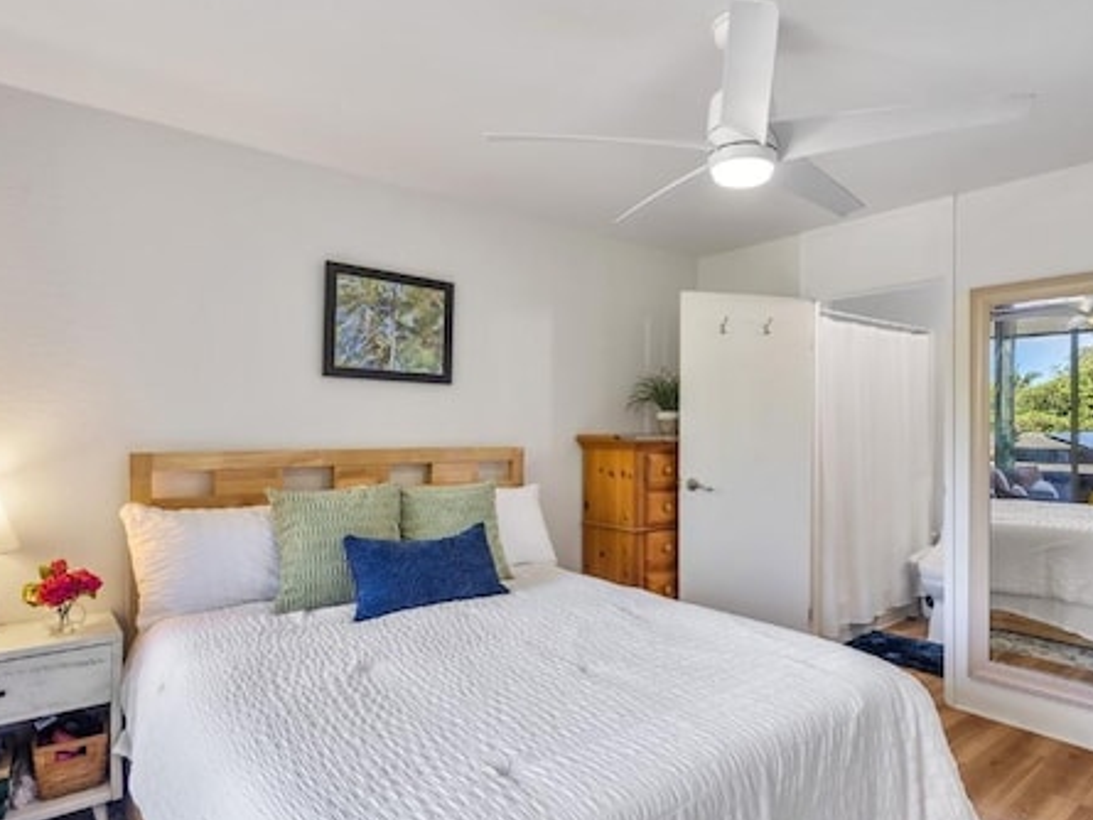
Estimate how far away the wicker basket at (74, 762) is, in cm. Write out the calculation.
Endpoints: (31, 766), (108, 766)
Physical span ~ 23.4 cm
Span in pixels = 108 - 31 = 77 px
Focal length ~ 680 px
Depth = focal length * physical span / span in pixels = 680 * 23.4 / 77 = 206.6 cm
